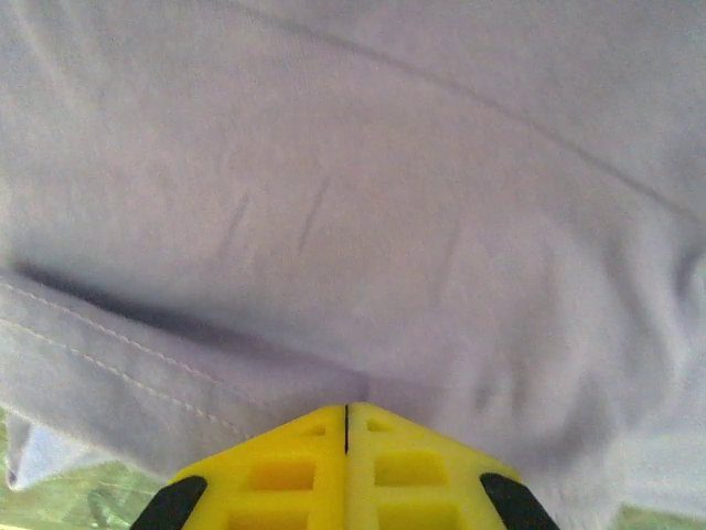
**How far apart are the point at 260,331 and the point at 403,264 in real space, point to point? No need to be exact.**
4 cm

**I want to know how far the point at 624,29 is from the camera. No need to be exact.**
7 cm

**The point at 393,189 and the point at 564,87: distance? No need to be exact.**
4 cm

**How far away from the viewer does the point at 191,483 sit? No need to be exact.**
6 cm

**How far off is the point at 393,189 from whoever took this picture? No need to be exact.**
10 cm

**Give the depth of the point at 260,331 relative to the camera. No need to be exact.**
10 cm

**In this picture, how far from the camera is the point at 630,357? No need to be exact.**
11 cm

